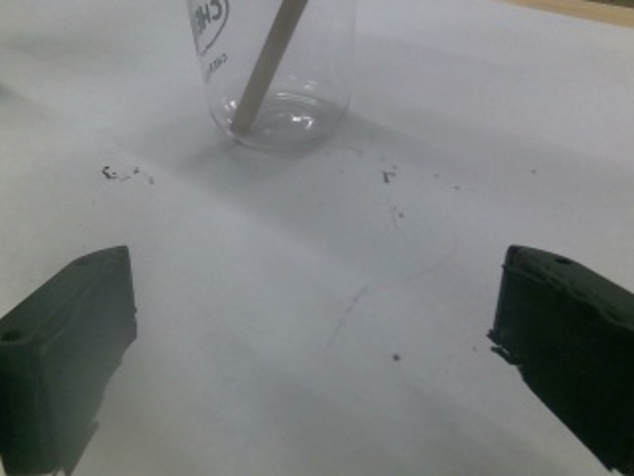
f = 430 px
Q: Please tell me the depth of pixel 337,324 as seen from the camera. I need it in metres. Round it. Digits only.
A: 0.14
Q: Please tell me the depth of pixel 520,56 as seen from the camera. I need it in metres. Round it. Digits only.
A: 0.27
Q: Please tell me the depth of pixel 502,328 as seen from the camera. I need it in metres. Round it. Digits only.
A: 0.10
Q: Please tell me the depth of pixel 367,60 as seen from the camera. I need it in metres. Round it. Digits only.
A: 0.27
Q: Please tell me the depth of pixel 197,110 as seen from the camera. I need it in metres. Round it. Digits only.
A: 0.23
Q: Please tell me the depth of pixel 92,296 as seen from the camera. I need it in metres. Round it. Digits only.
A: 0.07
